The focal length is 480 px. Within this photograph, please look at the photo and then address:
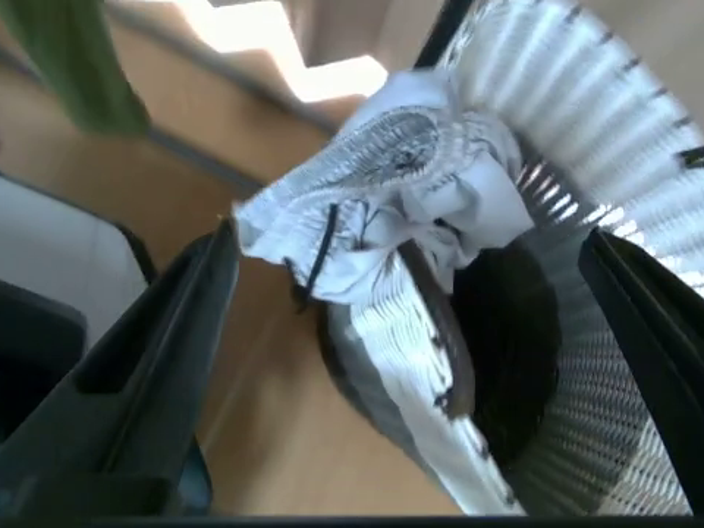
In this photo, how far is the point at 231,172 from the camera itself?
30.13 inches

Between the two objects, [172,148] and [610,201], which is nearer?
[610,201]

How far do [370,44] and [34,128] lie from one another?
0.53 metres

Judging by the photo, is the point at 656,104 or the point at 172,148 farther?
the point at 172,148

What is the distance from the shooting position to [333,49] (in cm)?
81.2

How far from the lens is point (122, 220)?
2.389ft

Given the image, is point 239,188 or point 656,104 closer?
point 656,104

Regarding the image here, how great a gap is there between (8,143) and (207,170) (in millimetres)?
280

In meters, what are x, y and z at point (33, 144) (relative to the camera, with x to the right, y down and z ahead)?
(-0.467, -0.176, 0.722)

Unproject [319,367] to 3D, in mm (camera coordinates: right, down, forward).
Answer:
(-49, 159, 735)

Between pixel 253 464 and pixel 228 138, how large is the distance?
19.62 inches

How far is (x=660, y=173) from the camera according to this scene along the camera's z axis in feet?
1.66

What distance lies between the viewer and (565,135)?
55.7 cm

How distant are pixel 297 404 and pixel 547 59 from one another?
563 millimetres

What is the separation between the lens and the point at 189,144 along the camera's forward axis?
2.499 ft

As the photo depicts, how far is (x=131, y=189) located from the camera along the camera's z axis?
737 millimetres

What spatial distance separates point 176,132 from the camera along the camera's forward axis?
761 mm

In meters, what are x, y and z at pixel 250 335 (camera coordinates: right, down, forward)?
(-0.151, 0.107, 0.723)

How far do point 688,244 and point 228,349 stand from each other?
0.62 meters

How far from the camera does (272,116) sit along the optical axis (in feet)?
2.61
